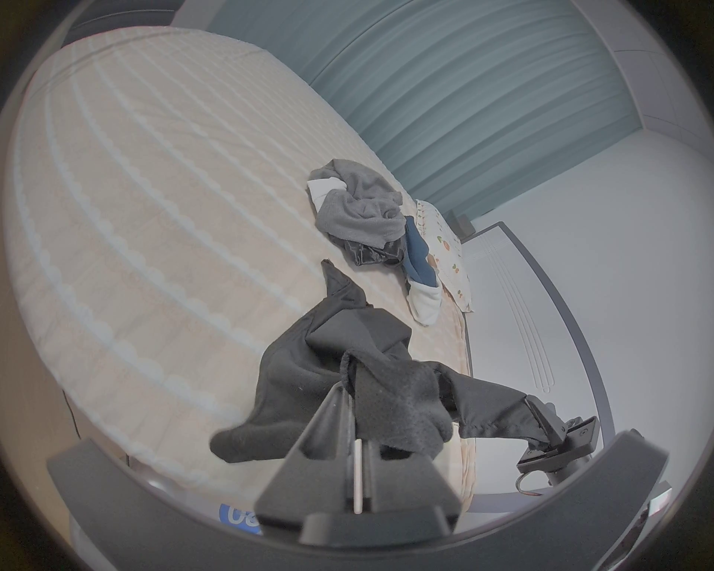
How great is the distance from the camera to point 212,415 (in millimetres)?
133

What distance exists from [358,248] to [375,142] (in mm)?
1363

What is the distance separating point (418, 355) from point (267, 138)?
620 millimetres

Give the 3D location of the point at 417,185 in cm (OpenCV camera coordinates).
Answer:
(49.5, -81.4, 142.7)

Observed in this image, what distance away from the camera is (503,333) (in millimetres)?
637

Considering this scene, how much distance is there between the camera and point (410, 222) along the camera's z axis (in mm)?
495

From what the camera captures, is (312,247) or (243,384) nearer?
(243,384)

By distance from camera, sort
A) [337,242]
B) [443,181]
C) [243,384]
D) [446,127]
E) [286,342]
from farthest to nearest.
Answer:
1. [443,181]
2. [446,127]
3. [337,242]
4. [286,342]
5. [243,384]

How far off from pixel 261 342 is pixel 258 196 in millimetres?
231

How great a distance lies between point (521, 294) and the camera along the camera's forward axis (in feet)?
2.22

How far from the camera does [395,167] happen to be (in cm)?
136.5

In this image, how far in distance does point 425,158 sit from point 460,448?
1.69 meters

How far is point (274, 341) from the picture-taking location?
0.706 ft

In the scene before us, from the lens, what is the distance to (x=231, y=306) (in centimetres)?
19.4

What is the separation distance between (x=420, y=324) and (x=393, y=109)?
4.883 ft

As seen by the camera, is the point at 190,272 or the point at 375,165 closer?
the point at 190,272

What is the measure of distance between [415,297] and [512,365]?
0.47m

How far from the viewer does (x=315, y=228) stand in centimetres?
35.2

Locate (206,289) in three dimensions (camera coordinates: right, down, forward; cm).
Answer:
(-16.4, 0.4, 17.9)

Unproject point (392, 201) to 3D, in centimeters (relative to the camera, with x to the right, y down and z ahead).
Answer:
(7.4, -17.5, 38.2)

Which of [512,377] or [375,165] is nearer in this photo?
[512,377]

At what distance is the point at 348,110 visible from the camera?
1.15 m

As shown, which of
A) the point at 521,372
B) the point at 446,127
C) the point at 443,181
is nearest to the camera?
the point at 521,372
